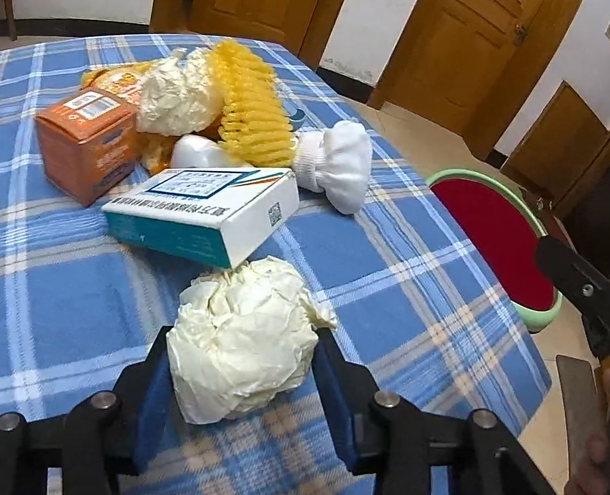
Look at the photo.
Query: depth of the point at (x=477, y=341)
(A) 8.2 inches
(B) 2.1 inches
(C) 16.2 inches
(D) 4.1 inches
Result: (A) 8.2 inches
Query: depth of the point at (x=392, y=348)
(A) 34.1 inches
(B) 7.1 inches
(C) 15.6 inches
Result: (B) 7.1 inches
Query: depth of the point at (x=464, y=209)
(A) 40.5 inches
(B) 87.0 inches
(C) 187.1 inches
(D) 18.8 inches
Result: (D) 18.8 inches
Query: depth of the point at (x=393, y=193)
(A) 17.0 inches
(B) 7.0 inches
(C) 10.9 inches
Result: (C) 10.9 inches
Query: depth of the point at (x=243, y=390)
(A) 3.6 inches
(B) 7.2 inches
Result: (A) 3.6 inches
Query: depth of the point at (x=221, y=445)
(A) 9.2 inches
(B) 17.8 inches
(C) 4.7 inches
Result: (C) 4.7 inches
